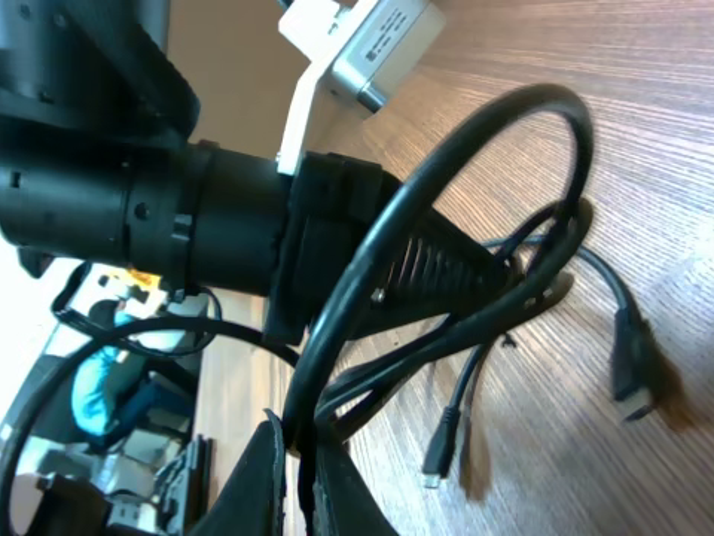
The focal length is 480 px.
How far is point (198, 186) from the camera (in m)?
0.173
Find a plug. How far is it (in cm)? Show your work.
Pixel: (441, 451)
Edge pixels: (428, 487), (455, 408)
Apparent size = sqrt((455 - 428)^2 + (487 - 408)^2) = 83 px
Real size ≈ 4.5 cm
Distance from the camera = focal length * real size / apparent size = 480 * 4.5 / 83 = 26.0 cm
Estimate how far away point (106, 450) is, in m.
2.480
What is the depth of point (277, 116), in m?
0.772
